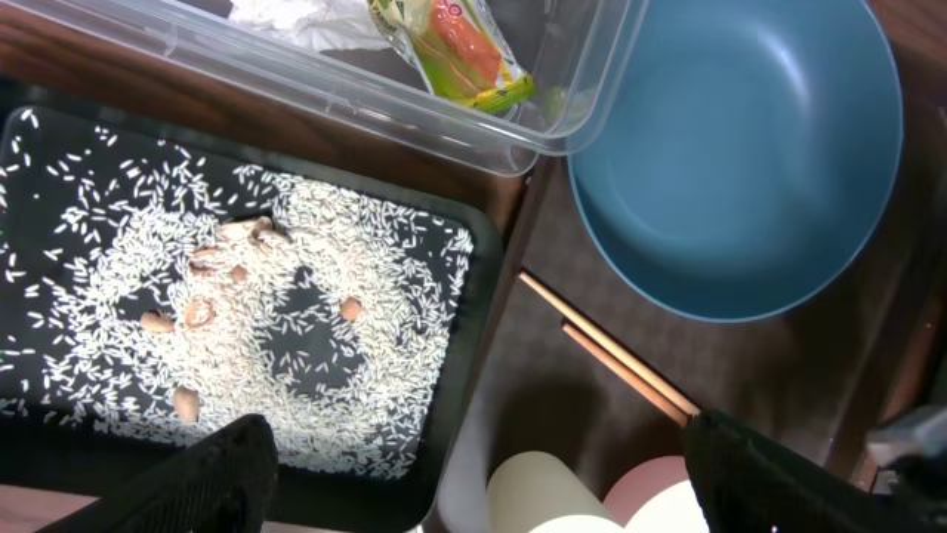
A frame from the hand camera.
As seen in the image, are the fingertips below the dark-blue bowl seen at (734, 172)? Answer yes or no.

yes

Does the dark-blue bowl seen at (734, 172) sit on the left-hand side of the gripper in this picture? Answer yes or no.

no

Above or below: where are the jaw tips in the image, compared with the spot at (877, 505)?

above

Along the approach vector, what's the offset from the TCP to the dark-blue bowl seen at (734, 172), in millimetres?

~236 millimetres

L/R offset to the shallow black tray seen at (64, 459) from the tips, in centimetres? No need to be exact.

left: 22 centimetres

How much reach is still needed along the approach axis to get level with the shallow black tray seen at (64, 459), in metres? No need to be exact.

~0.11 metres

